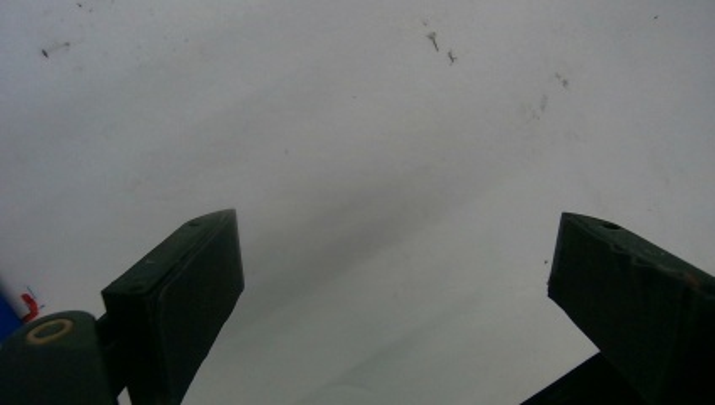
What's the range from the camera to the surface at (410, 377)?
Approx. 160 millimeters.
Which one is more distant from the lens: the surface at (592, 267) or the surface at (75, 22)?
The surface at (75, 22).
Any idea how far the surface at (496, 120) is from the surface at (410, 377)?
Approx. 117 millimeters.
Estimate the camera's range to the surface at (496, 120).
Approx. 156 millimeters.
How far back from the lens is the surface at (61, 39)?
Approx. 130 millimeters.
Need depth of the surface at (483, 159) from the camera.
Approx. 157 millimeters.
